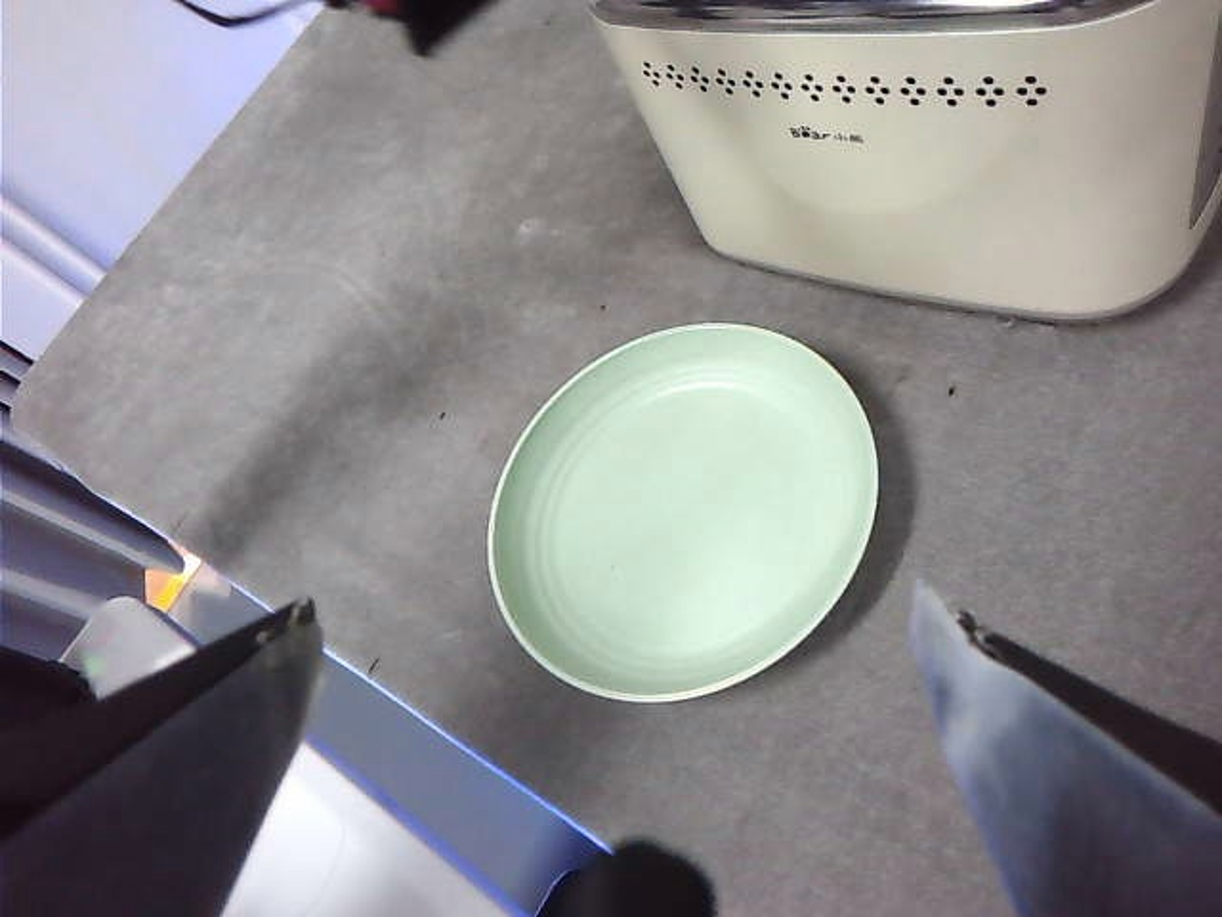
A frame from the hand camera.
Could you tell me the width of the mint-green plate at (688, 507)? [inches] 7.7
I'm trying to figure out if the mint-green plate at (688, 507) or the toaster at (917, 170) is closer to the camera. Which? toaster
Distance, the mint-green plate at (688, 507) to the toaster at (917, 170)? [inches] 7.2
